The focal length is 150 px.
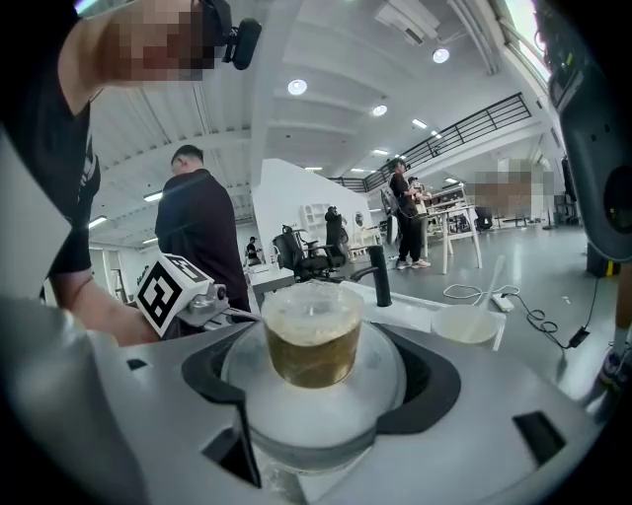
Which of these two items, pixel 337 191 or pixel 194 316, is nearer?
pixel 194 316

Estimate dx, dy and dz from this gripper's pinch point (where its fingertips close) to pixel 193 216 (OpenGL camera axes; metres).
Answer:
(-0.532, 0.209, -0.442)

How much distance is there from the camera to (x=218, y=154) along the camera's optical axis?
2064 mm

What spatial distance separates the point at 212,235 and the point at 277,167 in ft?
13.18

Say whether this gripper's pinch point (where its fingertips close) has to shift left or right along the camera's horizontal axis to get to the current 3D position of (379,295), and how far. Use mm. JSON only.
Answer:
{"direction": "right", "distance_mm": 195}

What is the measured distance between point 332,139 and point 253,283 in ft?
21.47

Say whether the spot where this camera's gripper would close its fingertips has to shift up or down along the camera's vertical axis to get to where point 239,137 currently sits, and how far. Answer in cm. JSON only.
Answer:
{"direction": "up", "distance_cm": 172.7}

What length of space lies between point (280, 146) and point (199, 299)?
654.4 centimetres

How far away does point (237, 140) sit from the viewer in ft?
5.69

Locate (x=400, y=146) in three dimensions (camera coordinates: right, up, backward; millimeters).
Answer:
(3356, 4093, -4600)

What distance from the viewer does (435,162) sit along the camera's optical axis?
3.75 metres

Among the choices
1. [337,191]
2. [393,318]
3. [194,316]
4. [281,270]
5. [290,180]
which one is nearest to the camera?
[194,316]

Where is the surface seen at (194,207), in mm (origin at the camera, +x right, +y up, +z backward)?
(-538, 197, -548)

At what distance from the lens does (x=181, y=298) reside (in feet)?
0.38

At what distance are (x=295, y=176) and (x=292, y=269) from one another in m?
2.94

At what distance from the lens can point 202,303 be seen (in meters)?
0.14

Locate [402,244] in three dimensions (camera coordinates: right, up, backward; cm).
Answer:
(135.7, 11.4, -209.3)

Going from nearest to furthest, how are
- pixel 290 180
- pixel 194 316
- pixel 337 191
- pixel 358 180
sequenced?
pixel 194 316
pixel 290 180
pixel 337 191
pixel 358 180

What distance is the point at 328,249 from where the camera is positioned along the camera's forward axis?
1.81 meters

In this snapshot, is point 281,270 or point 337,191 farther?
point 337,191

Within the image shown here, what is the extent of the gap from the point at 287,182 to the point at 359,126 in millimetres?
4085

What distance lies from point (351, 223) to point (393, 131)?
3.97 m

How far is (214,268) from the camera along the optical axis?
1.992 ft

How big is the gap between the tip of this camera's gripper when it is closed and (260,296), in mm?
1291

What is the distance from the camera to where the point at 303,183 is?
4202mm

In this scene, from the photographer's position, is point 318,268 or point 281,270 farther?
point 318,268

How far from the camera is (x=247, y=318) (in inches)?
7.44
